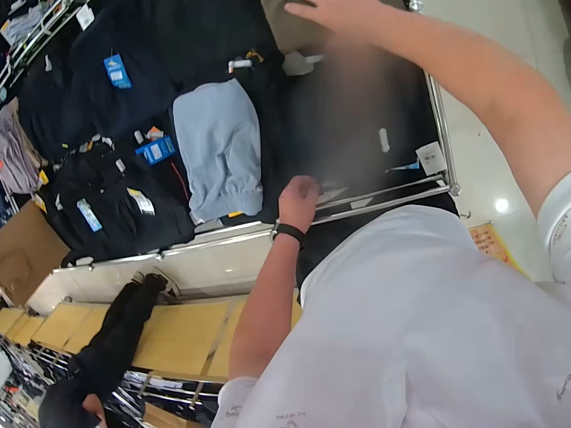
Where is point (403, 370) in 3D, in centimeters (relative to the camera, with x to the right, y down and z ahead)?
(8.9, 13.1, 21.8)

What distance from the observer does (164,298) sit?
2500 mm

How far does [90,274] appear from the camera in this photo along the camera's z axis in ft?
8.337

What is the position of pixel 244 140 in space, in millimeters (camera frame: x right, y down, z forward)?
(-83, -142, 600)

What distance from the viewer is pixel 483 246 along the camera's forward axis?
4.189 ft

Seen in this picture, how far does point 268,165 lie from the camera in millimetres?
638

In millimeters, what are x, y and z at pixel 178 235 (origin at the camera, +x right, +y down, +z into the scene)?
(-278, 58, 771)

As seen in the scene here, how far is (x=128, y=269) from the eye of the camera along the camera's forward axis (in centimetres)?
225.6

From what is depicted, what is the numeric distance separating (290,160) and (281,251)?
0.784ft

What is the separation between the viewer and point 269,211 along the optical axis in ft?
2.256

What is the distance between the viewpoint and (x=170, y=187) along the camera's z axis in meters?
0.724

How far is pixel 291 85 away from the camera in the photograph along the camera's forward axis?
24.01 inches

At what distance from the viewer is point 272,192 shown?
685 mm

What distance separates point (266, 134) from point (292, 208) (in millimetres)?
157

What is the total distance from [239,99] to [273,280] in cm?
31.9
